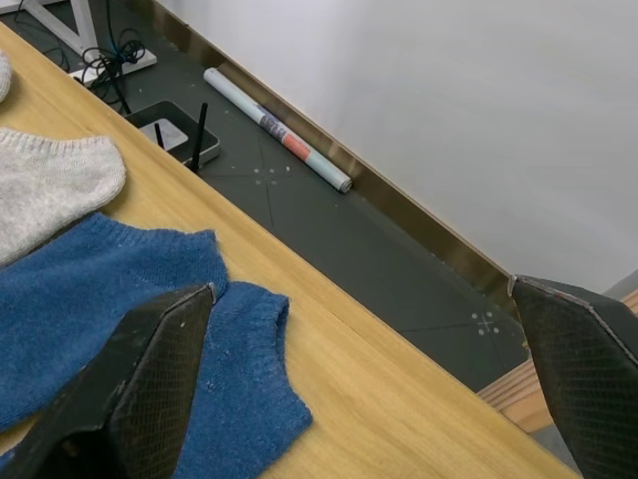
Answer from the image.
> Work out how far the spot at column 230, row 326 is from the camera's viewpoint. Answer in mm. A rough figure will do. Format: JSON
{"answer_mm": 230}
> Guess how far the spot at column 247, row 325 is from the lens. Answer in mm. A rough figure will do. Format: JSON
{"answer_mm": 231}
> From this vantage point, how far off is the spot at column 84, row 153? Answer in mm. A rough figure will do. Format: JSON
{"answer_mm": 292}
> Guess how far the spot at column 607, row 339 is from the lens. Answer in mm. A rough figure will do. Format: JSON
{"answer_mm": 68}
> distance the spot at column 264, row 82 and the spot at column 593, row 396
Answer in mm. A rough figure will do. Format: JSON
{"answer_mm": 1303}
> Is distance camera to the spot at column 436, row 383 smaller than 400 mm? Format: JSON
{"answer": true}
